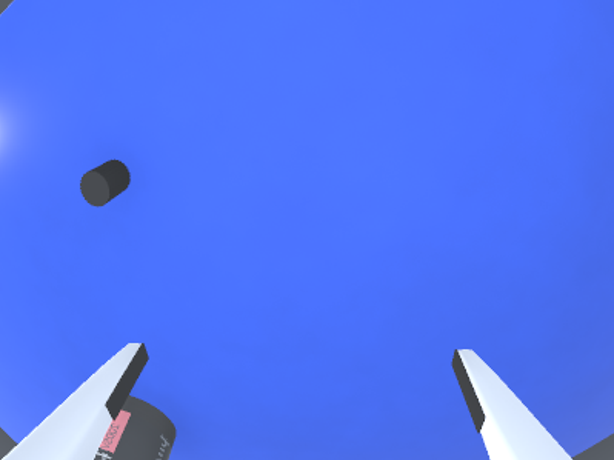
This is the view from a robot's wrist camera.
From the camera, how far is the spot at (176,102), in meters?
0.154 m
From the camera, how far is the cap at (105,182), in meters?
0.149 m
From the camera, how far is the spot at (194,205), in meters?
0.174 m
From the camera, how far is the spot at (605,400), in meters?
0.241 m
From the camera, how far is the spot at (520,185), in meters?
0.163 m
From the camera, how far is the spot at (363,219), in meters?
0.173 m
